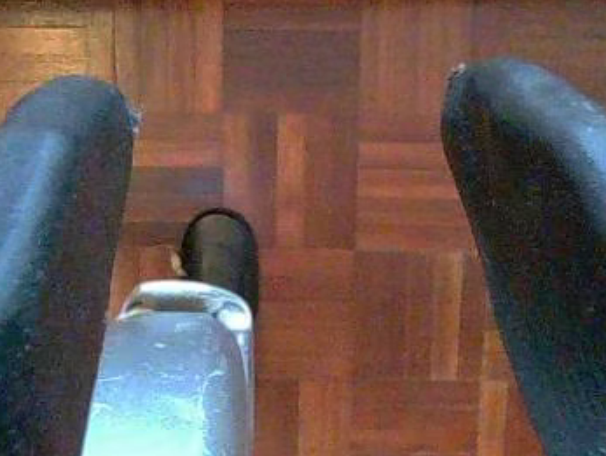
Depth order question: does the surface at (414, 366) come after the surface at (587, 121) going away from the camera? Yes
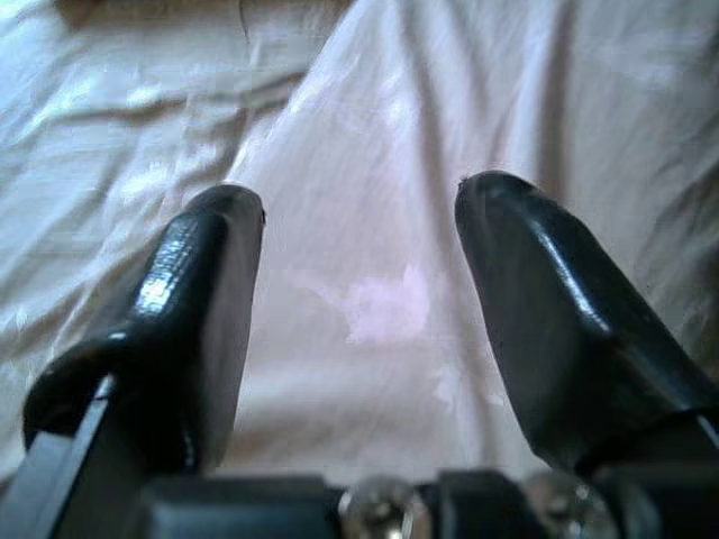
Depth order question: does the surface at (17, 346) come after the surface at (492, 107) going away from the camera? Yes
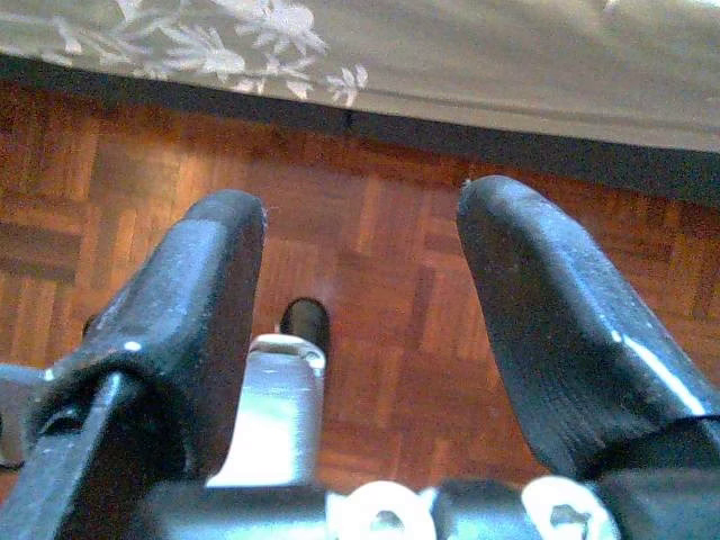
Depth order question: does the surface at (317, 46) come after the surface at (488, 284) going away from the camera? Yes
